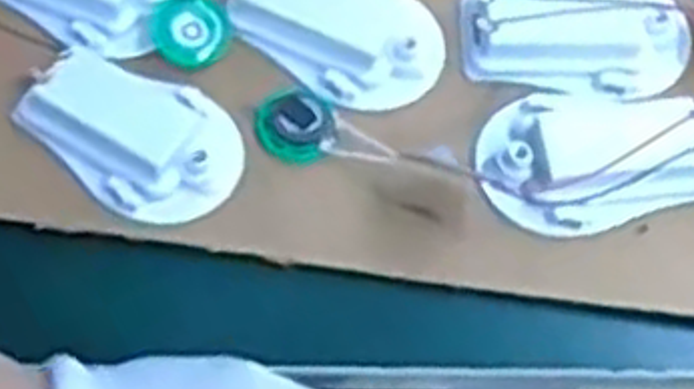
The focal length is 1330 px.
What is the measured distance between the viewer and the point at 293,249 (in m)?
0.455

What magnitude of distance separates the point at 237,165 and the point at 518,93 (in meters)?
0.103

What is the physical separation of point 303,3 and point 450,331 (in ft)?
0.427

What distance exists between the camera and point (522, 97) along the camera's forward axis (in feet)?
1.563

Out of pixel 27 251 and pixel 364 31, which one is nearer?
pixel 27 251

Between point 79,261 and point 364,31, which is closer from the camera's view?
point 79,261

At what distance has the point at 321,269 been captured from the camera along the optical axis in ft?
1.481

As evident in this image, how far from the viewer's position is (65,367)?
380 millimetres

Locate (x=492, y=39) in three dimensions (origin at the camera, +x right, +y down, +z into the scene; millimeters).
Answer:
(51, -55, 477)

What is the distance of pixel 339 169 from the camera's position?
464mm

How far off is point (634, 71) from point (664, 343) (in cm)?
9.8

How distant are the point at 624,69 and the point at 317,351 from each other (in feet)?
0.493

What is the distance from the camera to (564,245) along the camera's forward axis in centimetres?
45.8

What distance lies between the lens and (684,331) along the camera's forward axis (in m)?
0.452

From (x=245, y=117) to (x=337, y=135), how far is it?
3.3 centimetres

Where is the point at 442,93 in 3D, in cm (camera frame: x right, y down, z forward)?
(3.4, -3.6, 48.1)

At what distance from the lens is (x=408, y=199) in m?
0.462

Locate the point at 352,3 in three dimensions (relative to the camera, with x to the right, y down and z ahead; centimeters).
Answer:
(0.2, -7.0, 48.7)

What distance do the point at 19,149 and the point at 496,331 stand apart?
0.576 feet

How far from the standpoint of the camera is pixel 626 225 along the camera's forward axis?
460 millimetres
